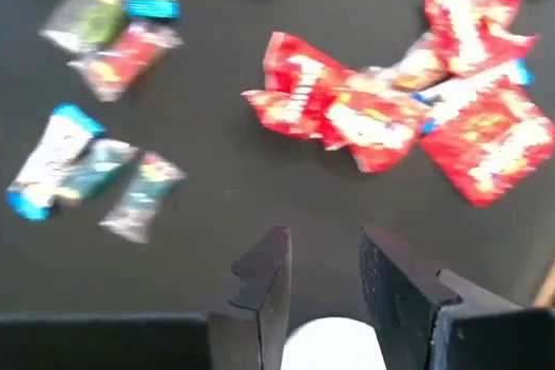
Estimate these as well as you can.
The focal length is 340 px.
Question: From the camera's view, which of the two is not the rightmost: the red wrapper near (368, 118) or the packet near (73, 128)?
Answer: the packet

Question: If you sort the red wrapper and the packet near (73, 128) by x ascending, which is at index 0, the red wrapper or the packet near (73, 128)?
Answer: the packet

